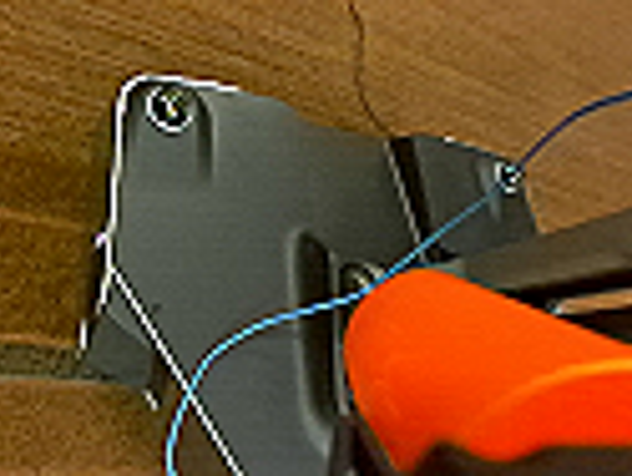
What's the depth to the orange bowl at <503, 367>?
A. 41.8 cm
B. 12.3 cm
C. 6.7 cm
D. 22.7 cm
B. 12.3 cm
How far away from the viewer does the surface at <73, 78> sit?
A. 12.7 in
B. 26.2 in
B. 26.2 in
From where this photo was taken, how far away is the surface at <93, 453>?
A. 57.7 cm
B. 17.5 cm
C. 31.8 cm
A. 57.7 cm
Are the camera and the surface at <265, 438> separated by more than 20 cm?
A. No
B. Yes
B. Yes
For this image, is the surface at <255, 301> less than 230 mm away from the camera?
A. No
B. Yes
A. No
